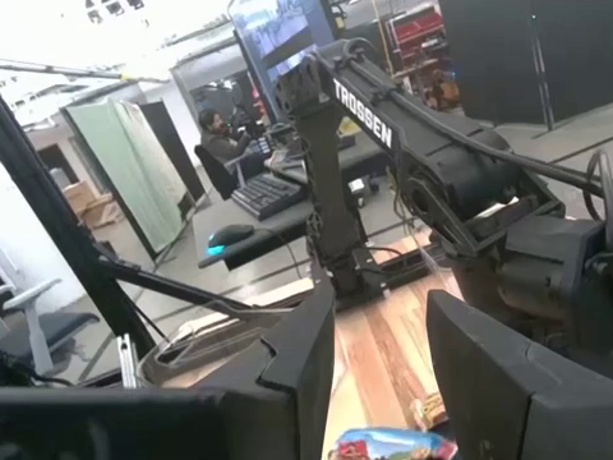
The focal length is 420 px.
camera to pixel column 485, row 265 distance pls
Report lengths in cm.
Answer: 28.2 centimeters.
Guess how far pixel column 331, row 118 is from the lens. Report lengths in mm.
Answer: Its depth is about 496 millimeters.
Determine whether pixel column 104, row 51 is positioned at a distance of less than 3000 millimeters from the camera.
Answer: no
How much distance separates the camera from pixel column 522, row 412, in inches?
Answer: It's roughly 2.3 inches from the lens.
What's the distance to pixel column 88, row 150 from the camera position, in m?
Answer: Depth: 3.873 meters.
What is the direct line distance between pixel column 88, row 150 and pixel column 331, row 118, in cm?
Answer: Estimated: 394.6 centimeters.
